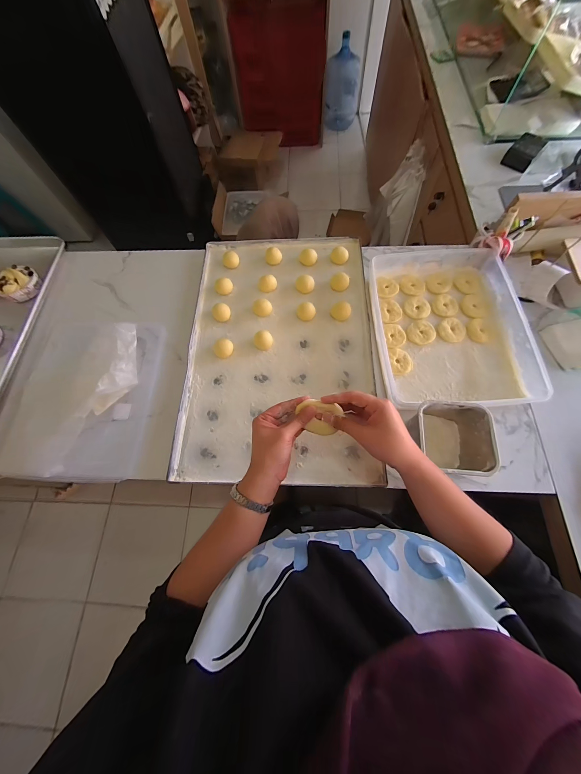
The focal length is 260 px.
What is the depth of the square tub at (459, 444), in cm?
46.3
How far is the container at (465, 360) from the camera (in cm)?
56.5
